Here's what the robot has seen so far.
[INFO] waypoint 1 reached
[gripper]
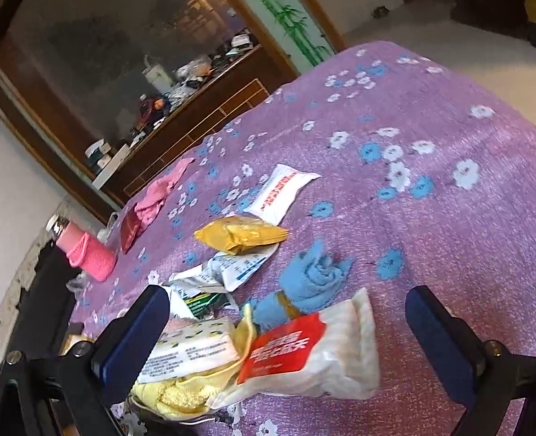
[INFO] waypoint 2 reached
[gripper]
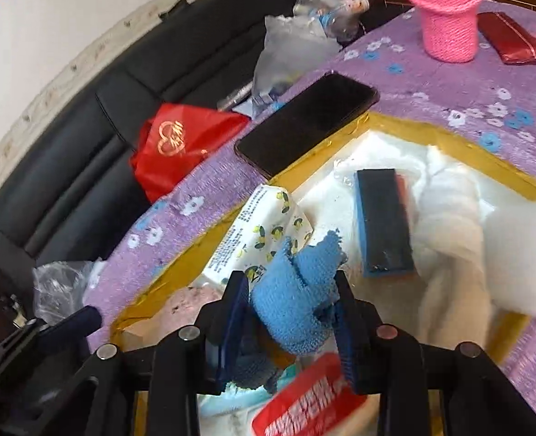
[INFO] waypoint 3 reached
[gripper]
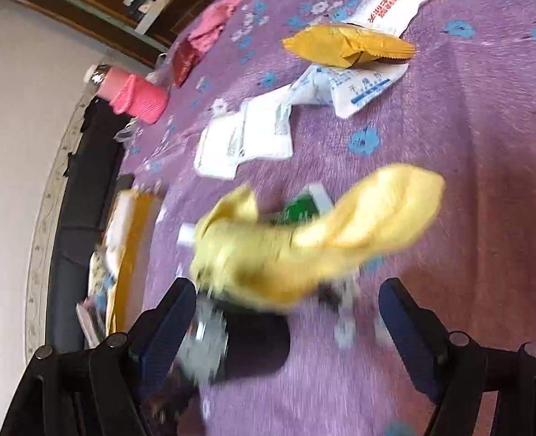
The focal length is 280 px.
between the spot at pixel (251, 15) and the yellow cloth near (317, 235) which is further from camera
The spot at pixel (251, 15).
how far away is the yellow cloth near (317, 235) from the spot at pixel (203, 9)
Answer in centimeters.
137.8 cm.
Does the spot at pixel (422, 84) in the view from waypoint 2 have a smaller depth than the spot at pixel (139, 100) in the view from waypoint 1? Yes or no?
Yes.
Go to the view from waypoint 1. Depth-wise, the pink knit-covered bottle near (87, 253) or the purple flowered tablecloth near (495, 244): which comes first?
The purple flowered tablecloth.
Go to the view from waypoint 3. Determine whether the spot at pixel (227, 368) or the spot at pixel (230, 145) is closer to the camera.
The spot at pixel (227, 368).
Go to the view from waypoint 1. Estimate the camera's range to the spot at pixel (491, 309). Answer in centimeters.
11.4 cm.
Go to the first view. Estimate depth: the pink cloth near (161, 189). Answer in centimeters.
60.8 cm.
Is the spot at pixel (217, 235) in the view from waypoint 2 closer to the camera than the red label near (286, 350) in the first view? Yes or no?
No.
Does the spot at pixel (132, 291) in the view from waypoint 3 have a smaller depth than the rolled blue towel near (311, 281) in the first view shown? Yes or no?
No.
